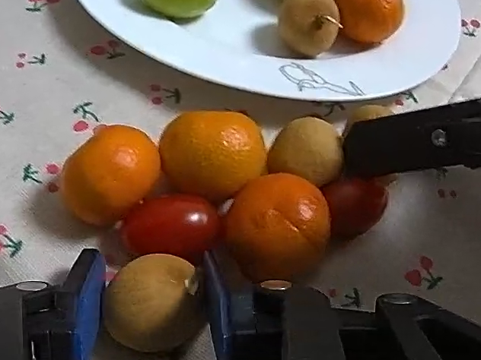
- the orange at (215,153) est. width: 1.3 inches
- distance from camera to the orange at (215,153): 6.8 inches
